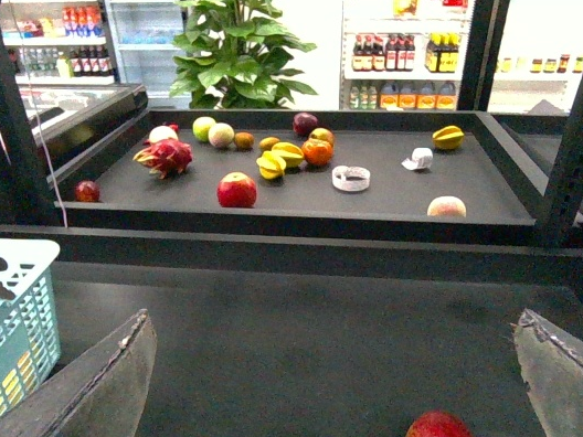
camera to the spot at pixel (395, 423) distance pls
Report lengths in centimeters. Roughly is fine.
approx. 57 cm
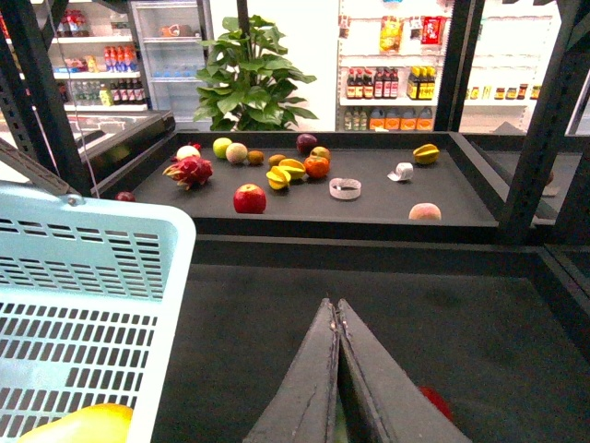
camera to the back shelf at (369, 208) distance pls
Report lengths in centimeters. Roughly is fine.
approx. 106 cm
